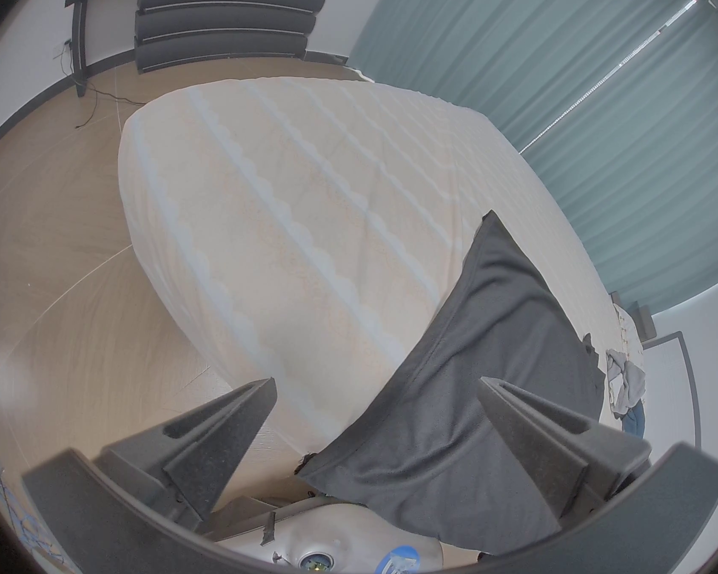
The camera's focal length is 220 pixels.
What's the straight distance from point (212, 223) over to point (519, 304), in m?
0.366 m.
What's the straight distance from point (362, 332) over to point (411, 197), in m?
0.182 m.
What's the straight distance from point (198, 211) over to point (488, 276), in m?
0.311 m.
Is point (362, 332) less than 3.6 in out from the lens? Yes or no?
No.
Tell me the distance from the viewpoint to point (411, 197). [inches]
10.1 in.
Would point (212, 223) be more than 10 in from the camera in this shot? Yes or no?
No.
